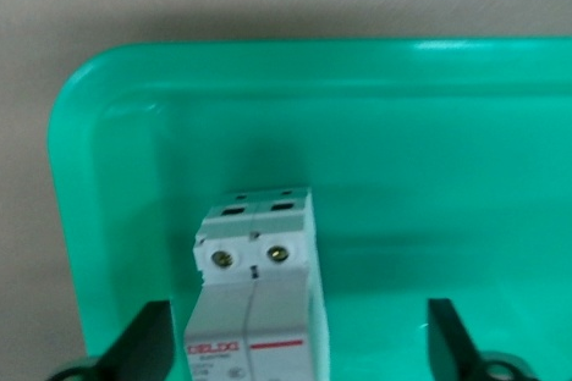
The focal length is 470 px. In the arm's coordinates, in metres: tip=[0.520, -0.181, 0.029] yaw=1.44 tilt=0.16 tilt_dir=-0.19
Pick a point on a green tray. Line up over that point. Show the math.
Green tray: pixel (529, 181)
Spot straight below the gripper: (299, 311)
Error right in the picture ≈ 0.090 m
Error up in the picture ≈ 0.035 m
Picture right, in the arm's axes = (cos(yaw), sin(yaw)) = (cos(1.44), sin(1.44)) = (0.130, 0.991)
Picture up, in the arm's axes = (-sin(yaw), cos(yaw)) = (-0.991, 0.130)
Move = error right × picture right + error up × picture up = 0.090 × (0.130, 0.991) + 0.035 × (-0.991, 0.130) = (-0.023, 0.094) m
New position = tip + move = (0.520, -0.181) + (-0.023, 0.094) = (0.497, -0.087) m
Length of the move = √((-0.023)² + 0.094²) = 0.097 m
Lined up before moving (within 0.02 m)? 0.097 ≥ 0.02, so no
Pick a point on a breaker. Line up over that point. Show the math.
Breaker: pixel (256, 338)
Spot straight below the gripper: (299, 311)
Error right in the picture ≈ -0.009 m
Error up in the picture ≈ 0.014 m, after correcting for the viewing angle (in raw pixels, the point is below the landing spot)
Picture right, in the arm's axes = (cos(yaw), sin(yaw)) = (cos(1.44), sin(1.44)) = (0.130, 0.991)
Picture up, in the arm's axes = (-sin(yaw), cos(yaw)) = (-0.991, 0.130)
Move = error right × picture right + error up × picture up = -0.009 × (0.130, 0.991) + 0.014 × (-0.991, 0.130) = (-0.015, -0.007) m
New position = tip + move = (0.520, -0.181) + (-0.015, -0.007) = (0.505, -0.188) m
Length of the move = √((-0.015)² + (-0.007)²) = 0.017 m
Lined up before moving (within 0.02 m)? 0.017 < 0.02, so yes
